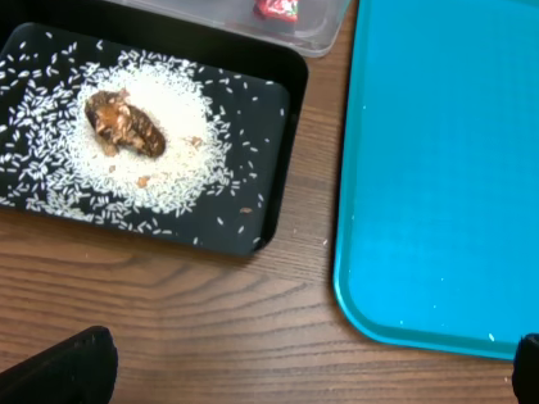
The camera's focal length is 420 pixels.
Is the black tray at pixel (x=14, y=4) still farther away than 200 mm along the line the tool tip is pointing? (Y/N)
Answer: Y
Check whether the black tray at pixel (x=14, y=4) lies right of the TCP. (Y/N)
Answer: N
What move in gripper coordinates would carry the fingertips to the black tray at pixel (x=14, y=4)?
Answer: left by 252 mm, then up by 69 mm, then forward by 310 mm
